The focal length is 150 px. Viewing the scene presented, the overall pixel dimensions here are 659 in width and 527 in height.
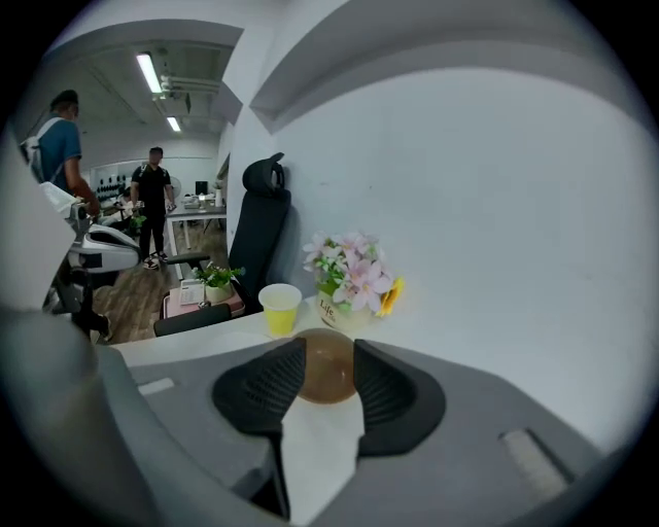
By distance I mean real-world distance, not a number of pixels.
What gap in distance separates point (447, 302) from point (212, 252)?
9.751 feet

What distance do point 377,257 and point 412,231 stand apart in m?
0.104

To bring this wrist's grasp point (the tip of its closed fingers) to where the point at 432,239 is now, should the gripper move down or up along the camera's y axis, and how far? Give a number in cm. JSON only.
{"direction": "up", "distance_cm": 9.5}

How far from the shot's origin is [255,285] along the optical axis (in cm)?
57.5

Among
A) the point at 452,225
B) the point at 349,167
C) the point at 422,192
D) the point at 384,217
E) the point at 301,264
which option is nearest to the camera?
the point at 452,225

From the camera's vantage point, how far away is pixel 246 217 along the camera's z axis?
706 mm

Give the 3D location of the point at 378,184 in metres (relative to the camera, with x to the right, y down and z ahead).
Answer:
(0.105, -0.173, 0.315)

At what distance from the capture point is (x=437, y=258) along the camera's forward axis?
0.249 m

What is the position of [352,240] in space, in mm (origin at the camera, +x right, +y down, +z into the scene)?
(40, -41, 283)

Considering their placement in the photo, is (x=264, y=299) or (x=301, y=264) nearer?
(x=264, y=299)

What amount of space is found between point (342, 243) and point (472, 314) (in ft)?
0.882

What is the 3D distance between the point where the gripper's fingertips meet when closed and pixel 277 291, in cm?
20.0

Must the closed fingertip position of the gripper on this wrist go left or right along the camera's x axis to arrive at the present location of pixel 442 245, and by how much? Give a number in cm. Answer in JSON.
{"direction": "right", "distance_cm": 20.2}

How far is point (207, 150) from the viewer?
10.474 ft

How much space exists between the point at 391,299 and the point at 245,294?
0.699 metres

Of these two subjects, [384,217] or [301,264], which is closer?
[384,217]

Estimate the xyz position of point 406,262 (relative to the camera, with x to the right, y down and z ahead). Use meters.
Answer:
(0.152, 0.001, 0.296)

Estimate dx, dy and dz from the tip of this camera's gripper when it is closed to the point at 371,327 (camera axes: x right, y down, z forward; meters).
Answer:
(0.097, 0.094, 0.223)

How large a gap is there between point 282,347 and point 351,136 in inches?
18.49

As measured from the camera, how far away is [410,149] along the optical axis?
246 mm

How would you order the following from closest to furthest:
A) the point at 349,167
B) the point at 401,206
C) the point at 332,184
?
1. the point at 401,206
2. the point at 349,167
3. the point at 332,184

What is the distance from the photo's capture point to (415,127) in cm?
22.5

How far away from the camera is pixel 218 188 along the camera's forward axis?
175.5 centimetres

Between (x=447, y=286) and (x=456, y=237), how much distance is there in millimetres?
88

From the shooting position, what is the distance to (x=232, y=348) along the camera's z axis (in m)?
0.215

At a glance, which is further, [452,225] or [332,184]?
[332,184]

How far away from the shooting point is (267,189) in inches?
20.64
